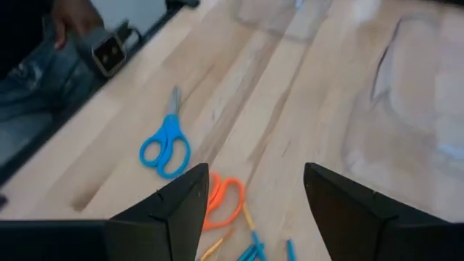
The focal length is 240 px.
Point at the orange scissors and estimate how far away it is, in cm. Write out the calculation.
Position in the image: (216, 196)
Opposite edges: (222, 226), (228, 177)
Apparent size = sqrt((228 - 222)^2 + (226 - 177)^2) = 49 px
Actual size ≈ 4.9 cm
Distance = focal length * actual size / apparent size = 240 * 4.9 / 49 = 24.0 cm
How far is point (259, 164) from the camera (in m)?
0.267
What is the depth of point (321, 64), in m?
0.354
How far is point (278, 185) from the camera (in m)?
0.255
